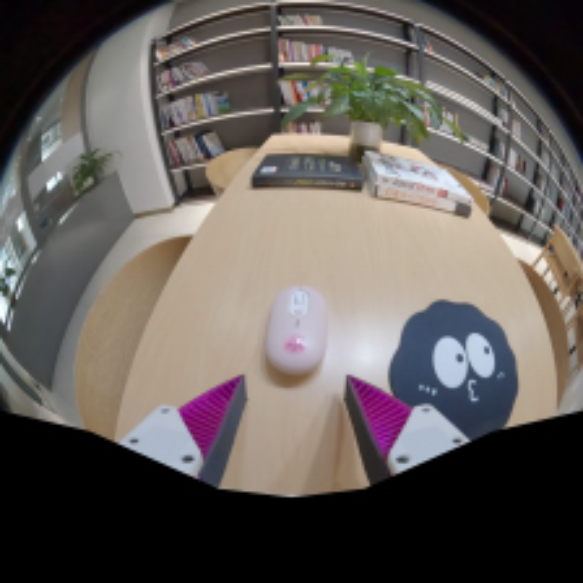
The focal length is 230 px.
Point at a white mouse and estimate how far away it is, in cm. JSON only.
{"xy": [295, 329], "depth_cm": 21.1}
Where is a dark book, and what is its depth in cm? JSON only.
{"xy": [308, 173], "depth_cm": 45.7}
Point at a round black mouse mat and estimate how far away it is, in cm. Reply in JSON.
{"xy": [469, 363], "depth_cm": 20.0}
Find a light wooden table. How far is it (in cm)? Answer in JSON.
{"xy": [235, 274], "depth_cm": 30.7}
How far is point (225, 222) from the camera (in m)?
0.392
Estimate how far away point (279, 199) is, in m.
0.438
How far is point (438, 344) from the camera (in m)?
0.221
